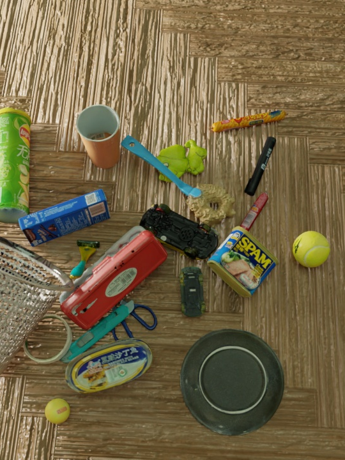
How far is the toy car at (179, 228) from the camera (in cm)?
107.9
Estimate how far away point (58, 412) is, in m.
0.941
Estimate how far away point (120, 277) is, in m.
0.977
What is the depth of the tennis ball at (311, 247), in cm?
105.8
